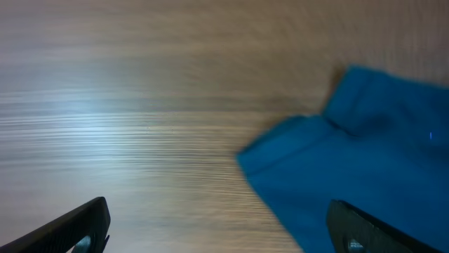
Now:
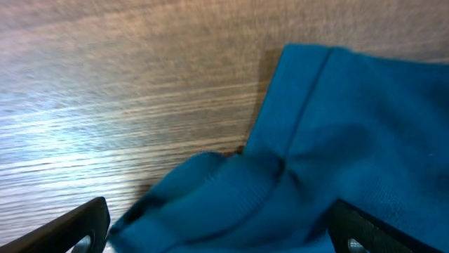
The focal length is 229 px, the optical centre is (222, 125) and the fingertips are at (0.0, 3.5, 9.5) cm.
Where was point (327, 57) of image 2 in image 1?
[373, 77]
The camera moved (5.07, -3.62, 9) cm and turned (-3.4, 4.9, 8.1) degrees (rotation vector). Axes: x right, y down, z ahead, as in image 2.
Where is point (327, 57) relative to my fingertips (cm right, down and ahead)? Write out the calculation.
Same point in image 1: (373, 77)
Lens distortion: small, but the shift is too small to rely on once the turn is undone
Estimated depth ≈ 10.5 cm
Right of the camera = (x − centre x) × depth / focal length = (327 − 222) × 10.5 / 229 = 4.8 cm
Down from the camera = (y − centre y) × depth / focal length = (57 − 125) × 10.5 / 229 = -3.1 cm
Offset = (right, down, depth) − fingertips = (4.8, -3.1, 10.5) − (0.0, 3.5, 9.5) = (4.8, -6.6, 1.0) cm
Would closing now pinch that exact spot? no
